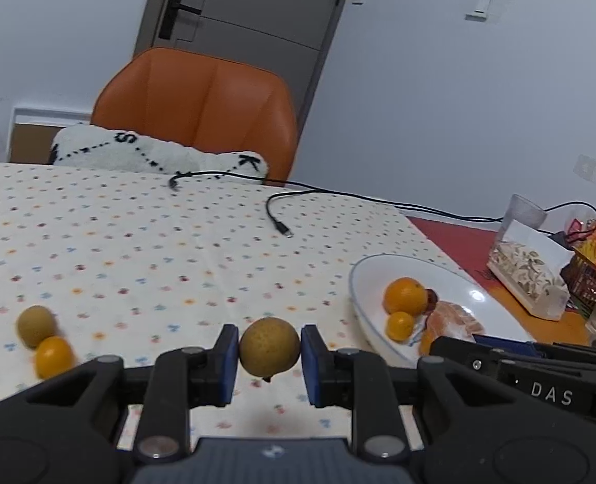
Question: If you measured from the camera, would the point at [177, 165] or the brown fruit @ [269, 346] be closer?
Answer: The brown fruit @ [269, 346]

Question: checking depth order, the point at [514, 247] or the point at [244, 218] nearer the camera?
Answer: The point at [244, 218]

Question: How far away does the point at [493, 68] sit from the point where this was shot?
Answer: About 99.0 centimeters

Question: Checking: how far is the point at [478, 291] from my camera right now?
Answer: About 40.3 centimeters

